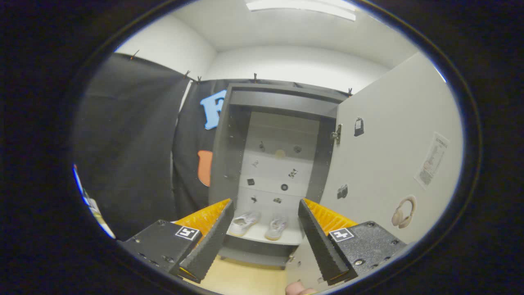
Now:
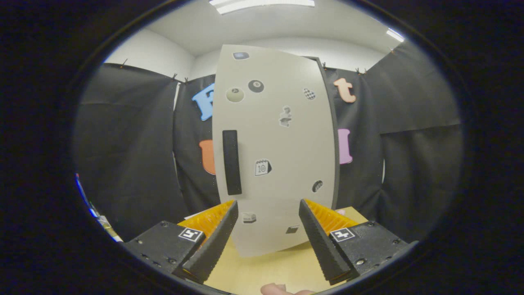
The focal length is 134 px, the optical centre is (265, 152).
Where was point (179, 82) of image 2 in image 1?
[191, 80]
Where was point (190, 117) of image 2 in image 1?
[195, 122]
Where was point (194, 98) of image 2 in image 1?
[202, 102]
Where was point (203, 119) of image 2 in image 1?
[207, 127]
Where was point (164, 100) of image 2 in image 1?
[172, 98]
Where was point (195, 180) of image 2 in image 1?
[188, 187]
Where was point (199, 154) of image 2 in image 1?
[197, 163]
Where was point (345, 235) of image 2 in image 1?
on the gripper
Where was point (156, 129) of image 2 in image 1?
[157, 129]
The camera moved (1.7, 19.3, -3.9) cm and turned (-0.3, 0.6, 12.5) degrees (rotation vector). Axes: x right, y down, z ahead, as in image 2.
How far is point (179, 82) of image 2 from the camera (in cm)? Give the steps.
Same point in image 1: (191, 80)
Lens distortion: too large to triangulate
Depth by eye ≈ 98.2 cm
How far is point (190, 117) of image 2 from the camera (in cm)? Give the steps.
Same point in image 1: (195, 122)
Lens distortion: too large to triangulate
Depth by eye ≈ 100.8 cm
